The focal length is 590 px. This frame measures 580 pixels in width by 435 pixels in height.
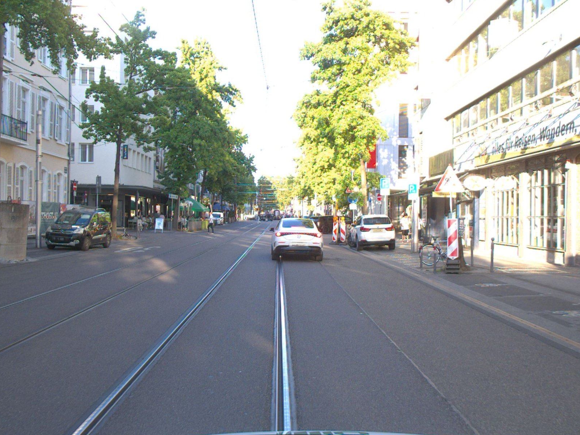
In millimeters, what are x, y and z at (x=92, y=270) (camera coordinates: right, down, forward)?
(-5418, 1391, 16121)

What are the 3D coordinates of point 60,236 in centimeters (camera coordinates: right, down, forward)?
(-987, 77, 2524)

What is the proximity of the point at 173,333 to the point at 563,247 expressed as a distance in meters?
16.1

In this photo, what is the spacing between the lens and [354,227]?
31142 mm

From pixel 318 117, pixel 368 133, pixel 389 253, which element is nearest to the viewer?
pixel 389 253

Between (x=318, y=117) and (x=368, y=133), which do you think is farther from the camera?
(x=318, y=117)

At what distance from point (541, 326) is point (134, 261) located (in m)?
13.8

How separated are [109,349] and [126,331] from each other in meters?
1.05

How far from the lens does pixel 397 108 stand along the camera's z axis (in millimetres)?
50881

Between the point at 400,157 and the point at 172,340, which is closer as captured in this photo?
the point at 172,340

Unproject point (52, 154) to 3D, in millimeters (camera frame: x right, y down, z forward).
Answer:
(-14484, -3678, 35734)

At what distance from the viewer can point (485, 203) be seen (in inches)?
1056

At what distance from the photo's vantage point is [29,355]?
636 centimetres

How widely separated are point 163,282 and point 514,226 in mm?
15689

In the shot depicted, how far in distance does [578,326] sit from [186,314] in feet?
19.6

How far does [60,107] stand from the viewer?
37.6 m

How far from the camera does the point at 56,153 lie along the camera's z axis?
36306 mm

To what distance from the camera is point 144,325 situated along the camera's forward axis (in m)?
8.09

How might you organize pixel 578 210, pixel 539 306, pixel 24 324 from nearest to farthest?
pixel 24 324, pixel 539 306, pixel 578 210

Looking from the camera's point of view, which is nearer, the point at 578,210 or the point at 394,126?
the point at 578,210

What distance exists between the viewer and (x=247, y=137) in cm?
7199

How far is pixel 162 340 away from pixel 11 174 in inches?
1050

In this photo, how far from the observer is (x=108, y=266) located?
1748 centimetres
